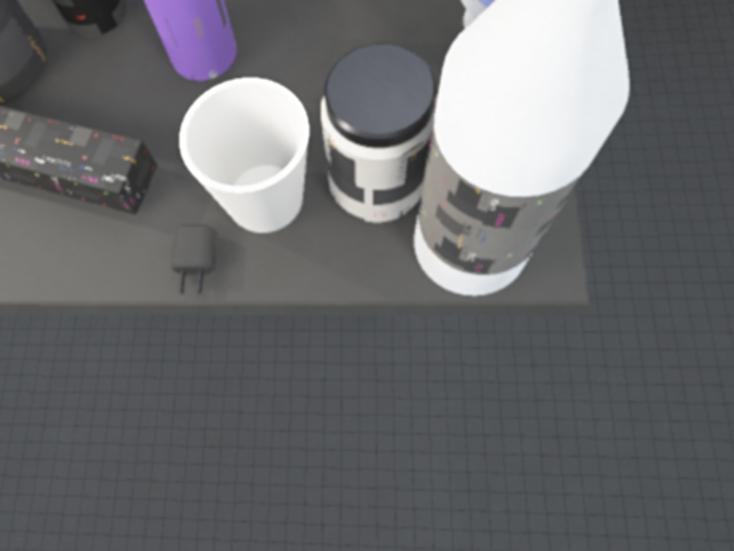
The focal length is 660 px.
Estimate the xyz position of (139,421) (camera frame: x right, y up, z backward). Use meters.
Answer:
(-0.479, -0.307, -1.355)

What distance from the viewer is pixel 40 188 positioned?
0.477 m

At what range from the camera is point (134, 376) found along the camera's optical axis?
1.386 meters

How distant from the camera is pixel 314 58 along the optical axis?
0.517 metres

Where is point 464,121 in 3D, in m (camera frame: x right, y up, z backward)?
(0.040, 0.064, -0.281)

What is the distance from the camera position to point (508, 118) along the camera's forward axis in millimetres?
268

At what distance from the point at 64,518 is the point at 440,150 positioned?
50.80 inches

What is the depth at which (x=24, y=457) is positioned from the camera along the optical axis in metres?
1.328

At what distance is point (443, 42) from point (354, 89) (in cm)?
17.9

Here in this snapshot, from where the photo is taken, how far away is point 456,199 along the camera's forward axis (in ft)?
1.110

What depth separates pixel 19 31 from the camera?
47.4cm

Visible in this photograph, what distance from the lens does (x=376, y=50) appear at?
1.251 ft

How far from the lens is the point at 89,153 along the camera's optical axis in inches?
17.58

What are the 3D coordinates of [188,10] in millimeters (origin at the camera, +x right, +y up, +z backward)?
(-120, 180, -435)
